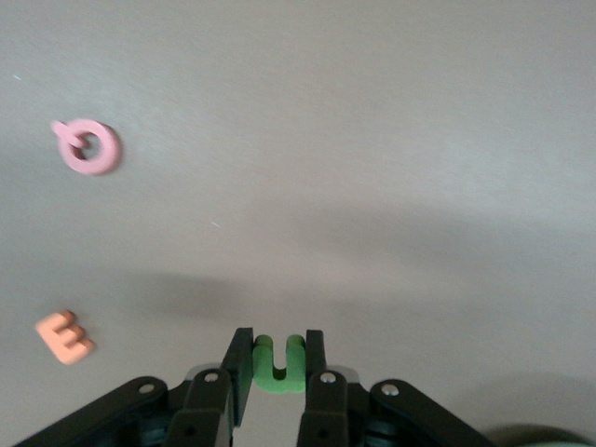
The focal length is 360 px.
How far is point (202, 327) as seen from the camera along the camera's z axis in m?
0.246

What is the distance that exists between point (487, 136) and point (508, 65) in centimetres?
4.6

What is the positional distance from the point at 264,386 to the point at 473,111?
20.7cm

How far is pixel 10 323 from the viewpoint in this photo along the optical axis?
239 millimetres

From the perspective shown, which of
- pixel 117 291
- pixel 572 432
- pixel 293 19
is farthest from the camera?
pixel 572 432

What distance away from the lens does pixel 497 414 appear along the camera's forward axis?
0.873 feet

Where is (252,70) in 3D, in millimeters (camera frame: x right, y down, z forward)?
(-30, -97, 222)

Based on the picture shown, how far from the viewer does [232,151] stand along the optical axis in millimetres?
229

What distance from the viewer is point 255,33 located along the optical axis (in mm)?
219

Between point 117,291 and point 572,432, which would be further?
point 572,432

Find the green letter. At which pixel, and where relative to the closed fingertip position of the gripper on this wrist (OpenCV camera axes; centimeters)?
(279, 385), offset (0.2, 0.3, -1.6)

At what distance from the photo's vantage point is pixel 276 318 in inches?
9.73

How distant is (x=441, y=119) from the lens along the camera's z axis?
9.14 inches

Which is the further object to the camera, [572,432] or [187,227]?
[572,432]

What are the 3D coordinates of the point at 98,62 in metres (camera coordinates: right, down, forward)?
(-0.123, -0.100, 0.218)

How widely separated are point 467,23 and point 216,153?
0.582ft

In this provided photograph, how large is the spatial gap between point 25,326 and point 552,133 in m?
0.374

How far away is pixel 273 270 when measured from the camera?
24.2 centimetres
